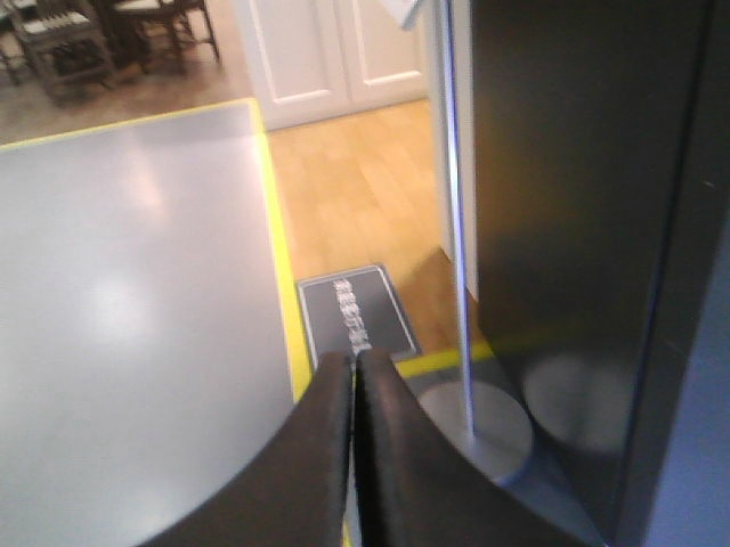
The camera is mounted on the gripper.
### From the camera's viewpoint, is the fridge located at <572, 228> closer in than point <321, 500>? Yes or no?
No.

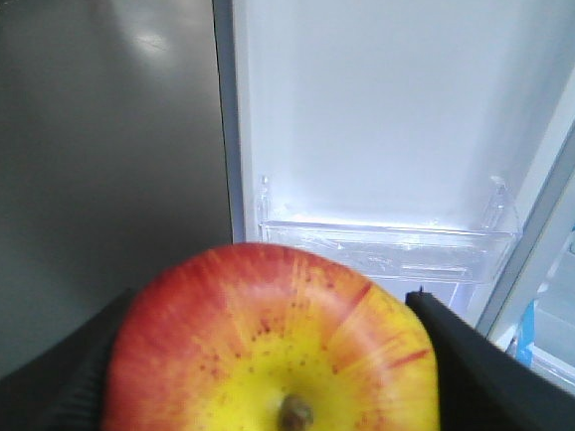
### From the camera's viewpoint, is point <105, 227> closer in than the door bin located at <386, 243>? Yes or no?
No.

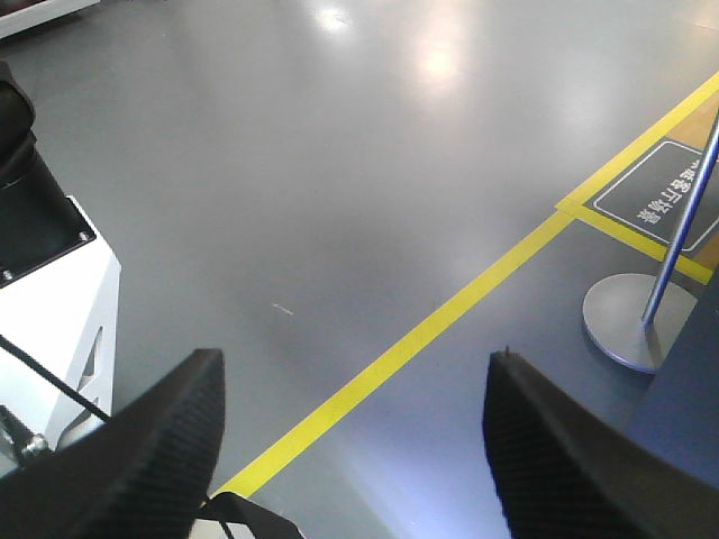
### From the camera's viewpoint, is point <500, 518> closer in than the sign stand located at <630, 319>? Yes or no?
Yes.

